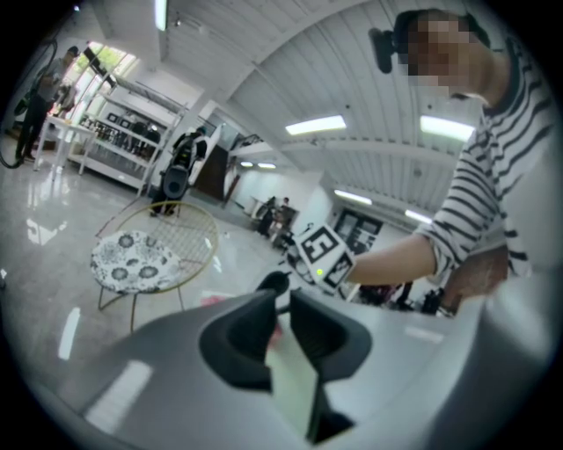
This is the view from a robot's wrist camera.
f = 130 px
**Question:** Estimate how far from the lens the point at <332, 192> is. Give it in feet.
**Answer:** 13.9 feet

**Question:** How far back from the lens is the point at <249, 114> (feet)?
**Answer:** 8.5 feet

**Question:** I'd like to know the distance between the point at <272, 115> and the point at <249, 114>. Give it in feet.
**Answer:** 2.1 feet

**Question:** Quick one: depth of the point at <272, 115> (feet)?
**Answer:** 8.1 feet

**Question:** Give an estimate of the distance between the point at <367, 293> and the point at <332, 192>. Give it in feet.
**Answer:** 10.5 feet

